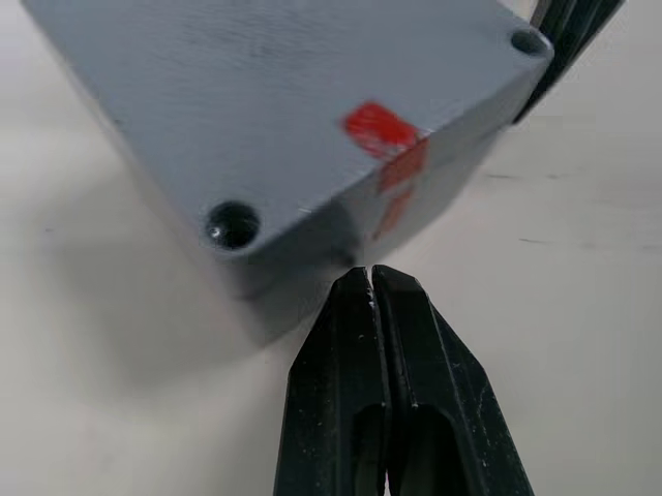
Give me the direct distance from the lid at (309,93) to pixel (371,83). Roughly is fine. The actual distance between the lid at (309,93) and pixel (371,83) is close to 11 mm.
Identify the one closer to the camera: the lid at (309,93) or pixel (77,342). Comparing the lid at (309,93) and pixel (77,342), the smaller distance from the camera belongs to the lid at (309,93).
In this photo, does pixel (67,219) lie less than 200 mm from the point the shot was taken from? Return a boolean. True
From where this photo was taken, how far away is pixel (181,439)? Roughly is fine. In this image, the depth of pixel (181,439) is roughly 83 mm.
